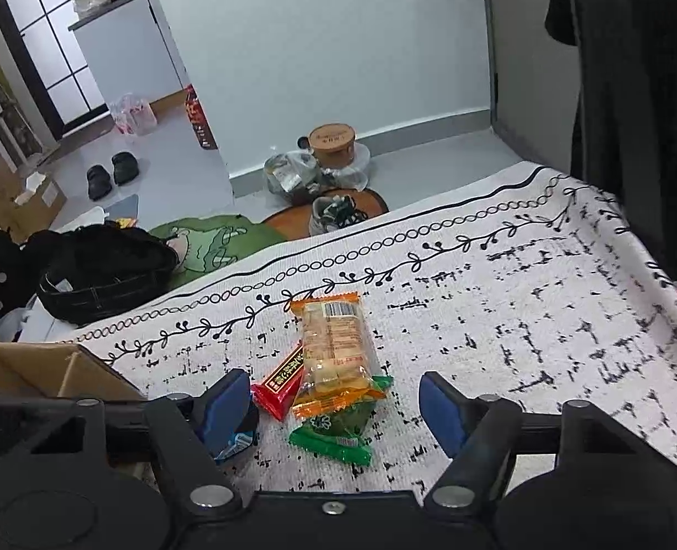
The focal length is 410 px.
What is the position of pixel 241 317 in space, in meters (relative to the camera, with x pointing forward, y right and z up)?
(0.338, -0.081, -0.035)

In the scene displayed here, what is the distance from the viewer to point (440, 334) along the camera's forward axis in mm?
276

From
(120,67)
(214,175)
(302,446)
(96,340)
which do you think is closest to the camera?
(302,446)

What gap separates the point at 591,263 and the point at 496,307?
0.09m

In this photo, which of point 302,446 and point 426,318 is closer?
point 302,446

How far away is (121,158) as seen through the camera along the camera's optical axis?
5.297ft

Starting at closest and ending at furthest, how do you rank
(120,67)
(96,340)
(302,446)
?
(302,446)
(96,340)
(120,67)

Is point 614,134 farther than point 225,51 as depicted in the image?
No

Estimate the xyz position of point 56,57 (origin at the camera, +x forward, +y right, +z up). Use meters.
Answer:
(2.109, -2.003, 1.554)

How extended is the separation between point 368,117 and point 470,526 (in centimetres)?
133.6

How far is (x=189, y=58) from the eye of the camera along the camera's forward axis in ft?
3.38

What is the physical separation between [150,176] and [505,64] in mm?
1449

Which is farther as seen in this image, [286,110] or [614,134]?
[286,110]

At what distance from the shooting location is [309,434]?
0.24 m

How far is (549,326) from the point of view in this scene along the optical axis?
0.838 feet

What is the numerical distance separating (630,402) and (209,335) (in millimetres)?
317

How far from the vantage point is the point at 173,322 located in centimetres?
34.5

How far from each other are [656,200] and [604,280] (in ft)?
0.25

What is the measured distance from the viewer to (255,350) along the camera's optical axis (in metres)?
0.31

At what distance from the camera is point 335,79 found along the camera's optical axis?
1.16 meters

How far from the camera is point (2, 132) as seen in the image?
202.4 cm

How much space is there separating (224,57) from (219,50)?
1.05 inches

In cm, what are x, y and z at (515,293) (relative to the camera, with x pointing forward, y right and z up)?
(28.0, 12.9, -1.3)
